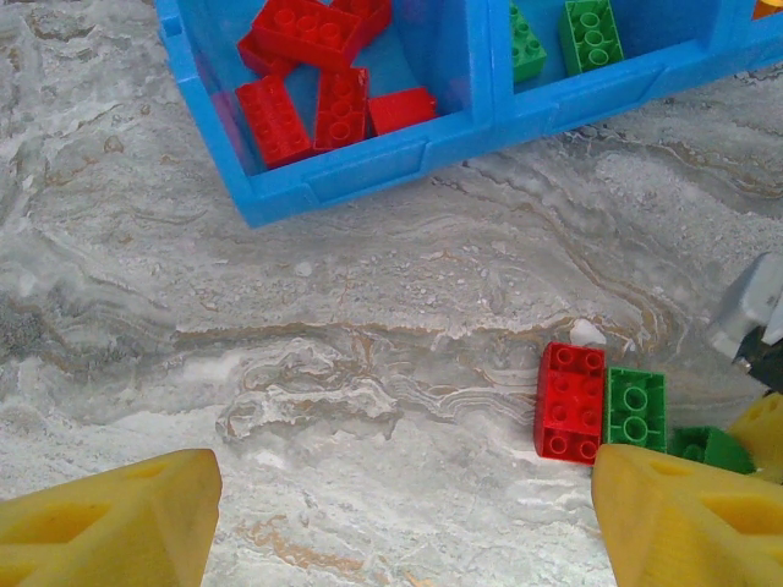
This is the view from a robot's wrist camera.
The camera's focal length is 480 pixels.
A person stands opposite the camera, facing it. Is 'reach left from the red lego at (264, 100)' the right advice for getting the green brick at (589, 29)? yes
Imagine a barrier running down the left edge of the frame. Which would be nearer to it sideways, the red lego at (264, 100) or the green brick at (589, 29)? the red lego
